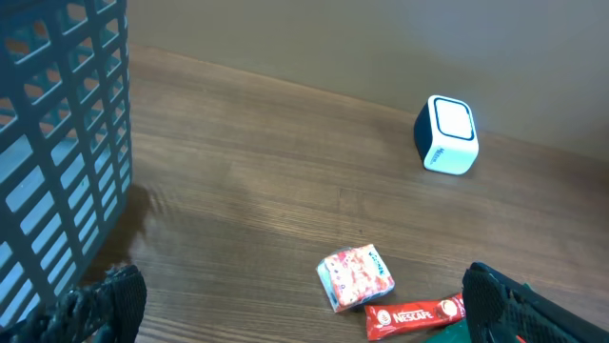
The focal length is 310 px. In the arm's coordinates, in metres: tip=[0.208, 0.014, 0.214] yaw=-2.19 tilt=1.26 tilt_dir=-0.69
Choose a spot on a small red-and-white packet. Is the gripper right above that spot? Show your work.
Small red-and-white packet: pixel (355, 277)
Where the gripper would land: below the image
Gap right in the image ≈ 0.102 m
Gap up in the image ≈ 0.113 m
Image right, in the arm's axes = (cos(yaw), sin(yaw)) = (cos(-2.19), sin(-2.19)) = (-0.580, -0.814)
Image up, in the arm's axes = (-sin(yaw), cos(yaw)) = (0.814, -0.580)
Move = gap right * image right + gap up * image up = 0.102 * (-0.580, -0.814) + 0.113 * (0.814, -0.580) = (0.033, -0.149) m
Goal = tip + move = (0.208, 0.014) + (0.033, -0.149) = (0.241, -0.135) m
Length of the move = sqrt(0.033^2 + (-0.149)^2) = 0.153 m
Lined up (within 0.02 m)? 0.153 >= 0.02, so no
